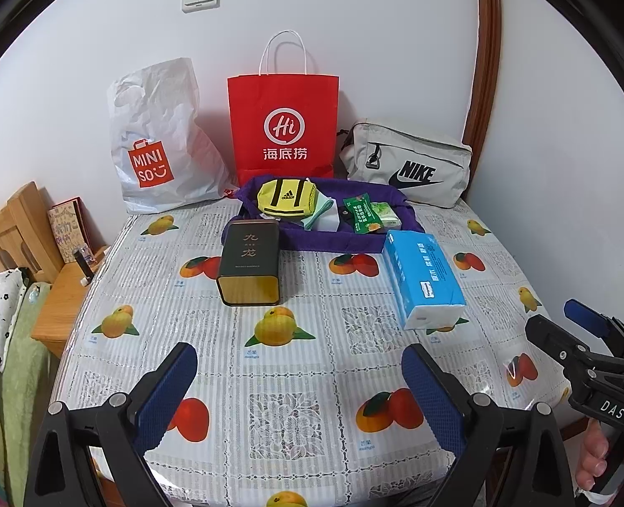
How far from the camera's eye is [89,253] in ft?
1.905

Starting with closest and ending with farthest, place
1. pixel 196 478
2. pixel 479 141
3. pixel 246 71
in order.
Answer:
pixel 196 478 → pixel 246 71 → pixel 479 141

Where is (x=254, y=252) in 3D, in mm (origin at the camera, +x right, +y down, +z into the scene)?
(-77, -2, 335)

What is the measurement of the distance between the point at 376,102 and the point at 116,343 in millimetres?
783

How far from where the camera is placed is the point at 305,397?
25.3 centimetres

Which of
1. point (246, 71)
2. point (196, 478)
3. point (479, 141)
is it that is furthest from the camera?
point (479, 141)

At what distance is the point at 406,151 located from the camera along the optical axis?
0.551 meters

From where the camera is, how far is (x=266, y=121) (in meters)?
0.486

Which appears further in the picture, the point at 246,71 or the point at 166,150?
the point at 246,71

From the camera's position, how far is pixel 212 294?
1.160 ft

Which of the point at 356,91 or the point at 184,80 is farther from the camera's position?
the point at 356,91

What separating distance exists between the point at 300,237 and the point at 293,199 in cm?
8.3

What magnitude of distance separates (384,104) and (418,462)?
771 mm

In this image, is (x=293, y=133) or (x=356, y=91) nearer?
(x=293, y=133)

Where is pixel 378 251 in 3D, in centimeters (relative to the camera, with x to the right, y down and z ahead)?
(11.7, -0.5, 44.2)

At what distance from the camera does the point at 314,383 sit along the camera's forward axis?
267 millimetres

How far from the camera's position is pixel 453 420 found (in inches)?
2.41

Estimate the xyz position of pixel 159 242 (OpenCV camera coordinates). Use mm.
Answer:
(-292, -25, 432)

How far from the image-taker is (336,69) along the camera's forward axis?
0.530 metres

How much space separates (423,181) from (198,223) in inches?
20.46

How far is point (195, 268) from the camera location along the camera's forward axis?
15.37 inches

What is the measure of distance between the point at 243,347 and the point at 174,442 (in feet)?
0.488

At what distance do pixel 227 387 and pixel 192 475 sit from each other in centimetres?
11.6
